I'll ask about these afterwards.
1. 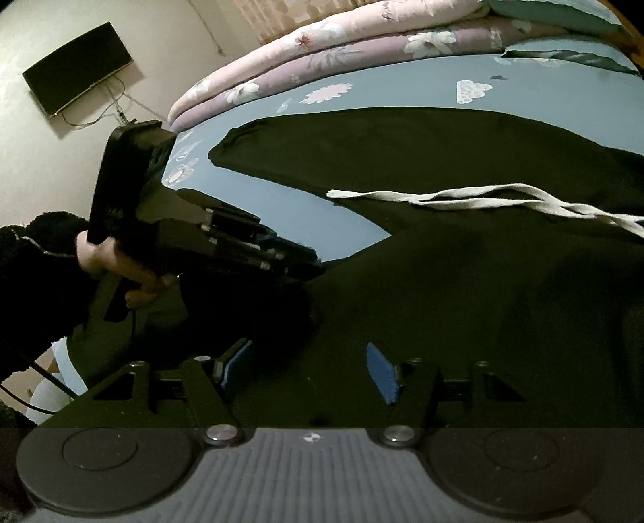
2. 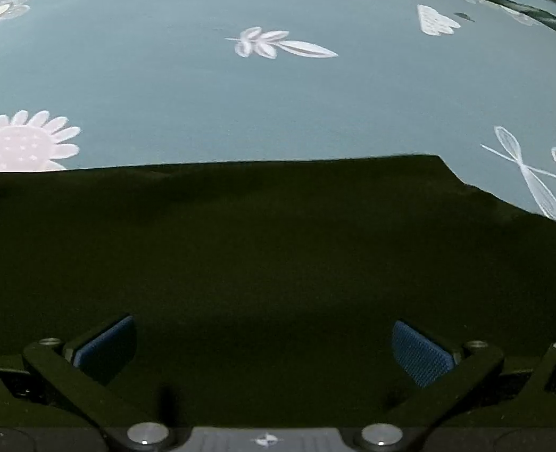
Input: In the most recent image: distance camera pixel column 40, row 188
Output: 0.243 metres.
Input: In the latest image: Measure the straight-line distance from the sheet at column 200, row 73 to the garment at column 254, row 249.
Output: 0.228 metres.
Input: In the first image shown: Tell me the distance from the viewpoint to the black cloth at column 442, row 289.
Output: 0.200 metres.
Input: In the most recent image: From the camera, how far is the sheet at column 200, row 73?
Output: 0.369 metres.
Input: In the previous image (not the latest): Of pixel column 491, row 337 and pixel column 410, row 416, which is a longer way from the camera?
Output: Pixel column 491, row 337.
